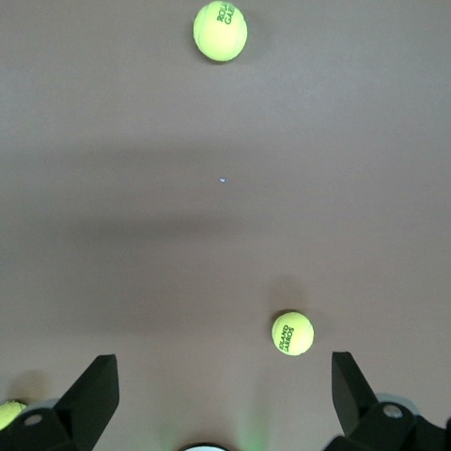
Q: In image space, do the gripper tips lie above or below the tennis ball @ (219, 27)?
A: Below
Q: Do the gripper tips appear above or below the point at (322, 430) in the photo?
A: Above
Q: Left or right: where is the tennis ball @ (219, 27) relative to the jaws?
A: Left
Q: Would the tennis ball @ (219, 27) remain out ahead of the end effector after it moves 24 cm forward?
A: Yep
